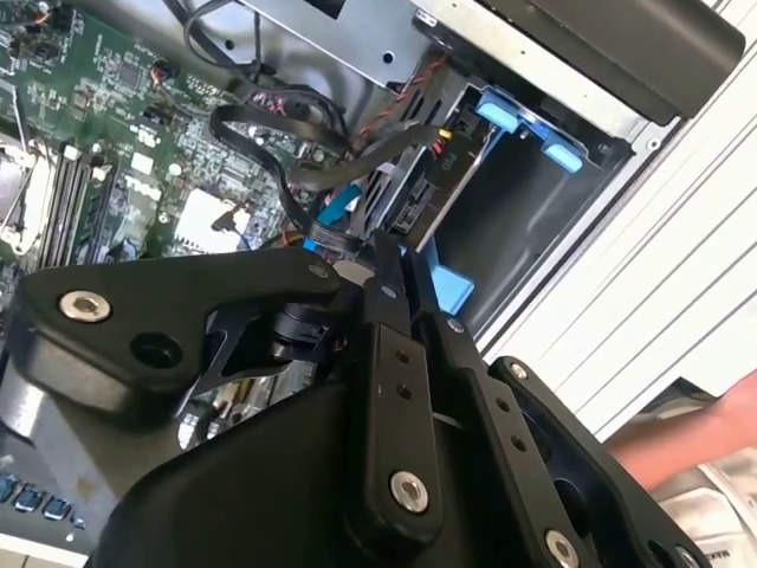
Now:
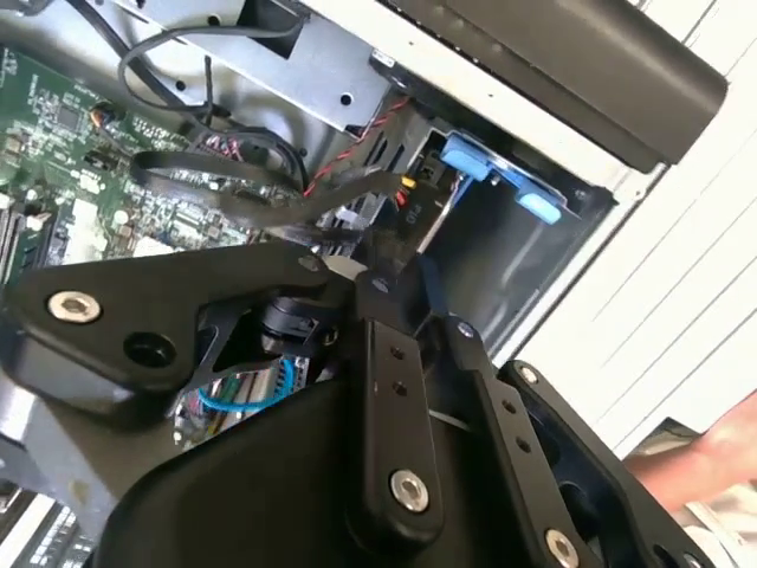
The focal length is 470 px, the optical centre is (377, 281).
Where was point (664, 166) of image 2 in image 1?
[680, 119]
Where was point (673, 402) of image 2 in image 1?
[685, 365]
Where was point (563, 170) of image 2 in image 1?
[586, 122]
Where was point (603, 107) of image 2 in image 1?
[625, 63]
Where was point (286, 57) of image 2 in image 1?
[335, 17]
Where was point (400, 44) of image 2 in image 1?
[444, 6]
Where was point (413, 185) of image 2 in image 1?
[449, 136]
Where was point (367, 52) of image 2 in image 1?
[411, 12]
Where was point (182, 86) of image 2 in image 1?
[231, 45]
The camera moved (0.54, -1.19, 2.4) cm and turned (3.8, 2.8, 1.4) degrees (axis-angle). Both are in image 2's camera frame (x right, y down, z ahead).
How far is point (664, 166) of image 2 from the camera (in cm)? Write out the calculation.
Same point in image 1: (680, 119)
Lens distortion: small
Corrected for the turn = (680, 119) rotated by (-3.8, -2.8, -1.4) degrees = (639, 151)
Shift in x = 639 − 664 = -25 px
Pixels from centre = 639 − 377 = 262 px
Depth = (focal length × move right − pixels from centre × move ahead) / shift = (470 × 0.54 − 262 × 2.4) / (-25) = (253.8 − 628.8) / (-25) = -375 / (-25) = 15.0 cm
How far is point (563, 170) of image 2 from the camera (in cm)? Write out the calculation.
Same point in image 1: (586, 122)
Lens distortion: small
Corrected for the turn = (586, 122) rotated by (-3.8, -2.8, -1.4) degrees = (552, 154)
Shift in y = 154 − 170 = -16 px
Pixels from centre = 154 − 281 = -127 px
Depth = (focal length × move down − pixels from centre × move ahead) / shift = (470 × (-1.19) − (-127) × 2.4) / (-16) = (-559.3 − (-304.8)) / (-16) = -254.5 / (-16) = 15.9 cm
